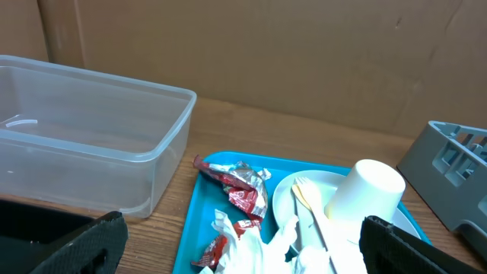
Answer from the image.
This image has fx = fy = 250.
Operator: If the white cup were shoved to the right across the picture, would it head toward the edge or the middle?
A: the middle
B: the edge
Robot: B
Operator: Does the white cup appear somewhere other than right of the photo's centre?
A: yes
B: no
Robot: B
